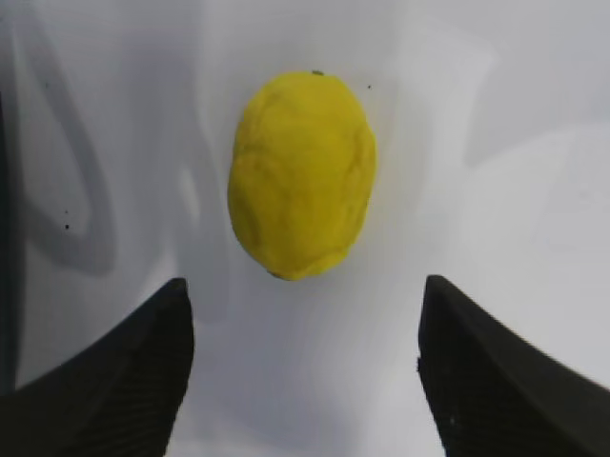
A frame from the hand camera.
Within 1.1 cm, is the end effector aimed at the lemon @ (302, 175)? No
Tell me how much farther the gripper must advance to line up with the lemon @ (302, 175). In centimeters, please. 3.2 cm
